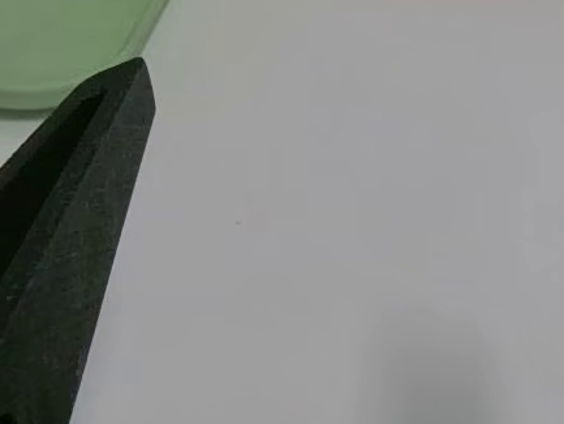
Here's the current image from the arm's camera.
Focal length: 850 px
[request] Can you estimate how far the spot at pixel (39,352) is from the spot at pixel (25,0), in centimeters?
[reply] 24.7 cm
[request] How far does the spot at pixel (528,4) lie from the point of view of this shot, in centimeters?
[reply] 35.2 cm
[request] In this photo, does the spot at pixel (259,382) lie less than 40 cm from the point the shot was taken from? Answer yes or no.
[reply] yes
